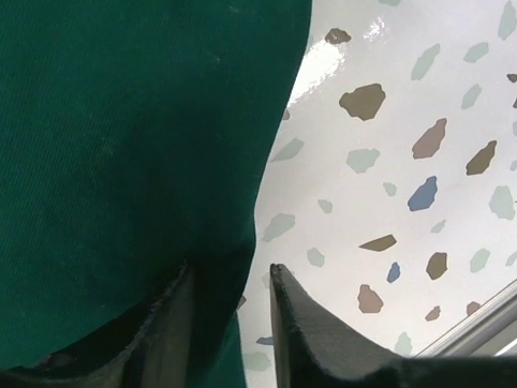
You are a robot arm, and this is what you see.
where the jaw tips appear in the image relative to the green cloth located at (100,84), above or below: Below.
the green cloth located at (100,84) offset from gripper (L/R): Left: 4.2 centimetres.
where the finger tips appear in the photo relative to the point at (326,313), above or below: Above.
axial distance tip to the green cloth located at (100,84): 3.9 centimetres.
